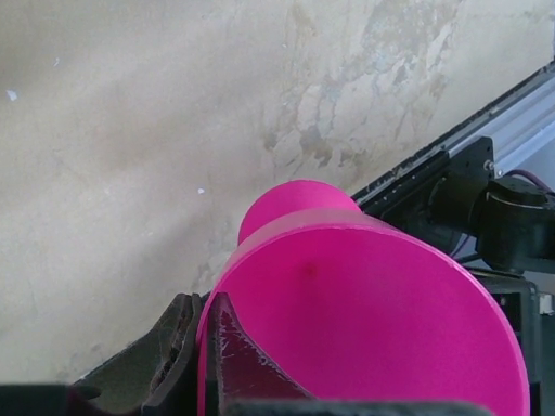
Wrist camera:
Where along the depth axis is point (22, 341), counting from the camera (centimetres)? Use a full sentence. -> The camera is separated from point (22, 341) by 34.4 cm.
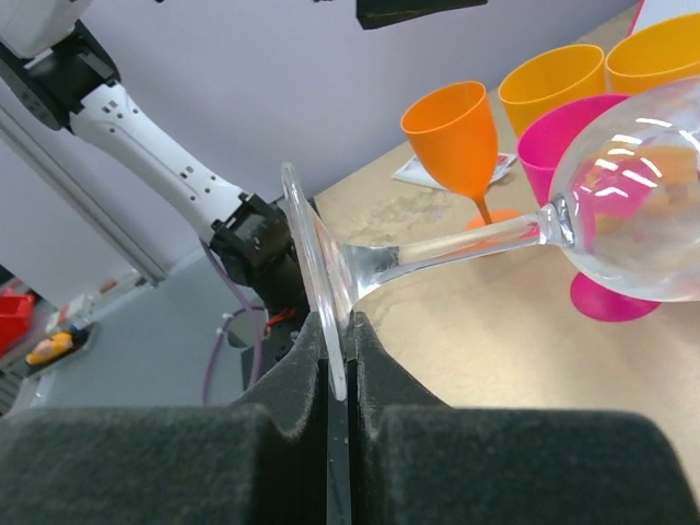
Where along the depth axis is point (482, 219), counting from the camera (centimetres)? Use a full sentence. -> The camera is separated from point (482, 219) by 56.3 cm.
